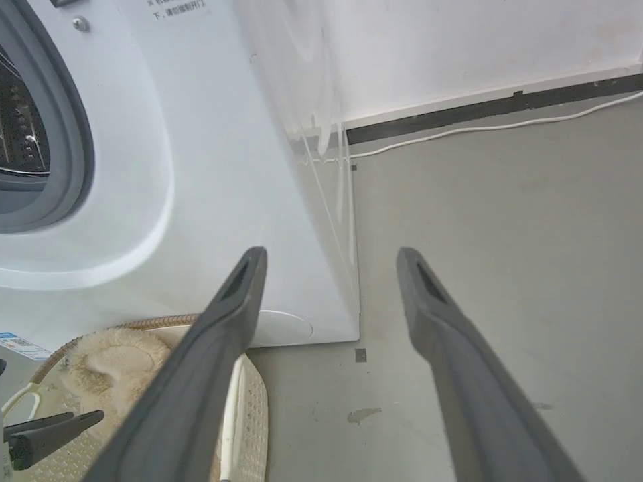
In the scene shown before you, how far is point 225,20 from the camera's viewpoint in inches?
6.72

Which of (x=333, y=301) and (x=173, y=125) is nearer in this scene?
(x=173, y=125)

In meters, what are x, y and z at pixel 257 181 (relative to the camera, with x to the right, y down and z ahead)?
(-0.050, -0.046, 0.252)

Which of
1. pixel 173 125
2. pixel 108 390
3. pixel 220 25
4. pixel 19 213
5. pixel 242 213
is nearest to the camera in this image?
pixel 220 25

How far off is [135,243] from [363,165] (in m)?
0.549

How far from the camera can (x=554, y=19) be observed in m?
0.607

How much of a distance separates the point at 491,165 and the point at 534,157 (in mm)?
83

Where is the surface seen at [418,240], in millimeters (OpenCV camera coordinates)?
(174, -1, 593)

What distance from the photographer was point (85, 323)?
0.451m

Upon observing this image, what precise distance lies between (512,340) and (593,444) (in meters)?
0.139

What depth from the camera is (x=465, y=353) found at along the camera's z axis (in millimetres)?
73

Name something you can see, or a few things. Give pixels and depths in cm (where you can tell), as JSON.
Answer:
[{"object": "washing machine", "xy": [217, 168], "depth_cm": 24.3}, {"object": "basket", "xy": [253, 395], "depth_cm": 38.2}, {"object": "white cable", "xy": [497, 128]}]

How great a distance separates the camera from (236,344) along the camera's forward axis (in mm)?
80

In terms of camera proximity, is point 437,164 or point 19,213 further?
point 437,164

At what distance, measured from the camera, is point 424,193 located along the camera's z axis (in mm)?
664

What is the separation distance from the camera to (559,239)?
528 millimetres

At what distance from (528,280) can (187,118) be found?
1.689 ft

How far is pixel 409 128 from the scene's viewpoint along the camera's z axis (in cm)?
78.4
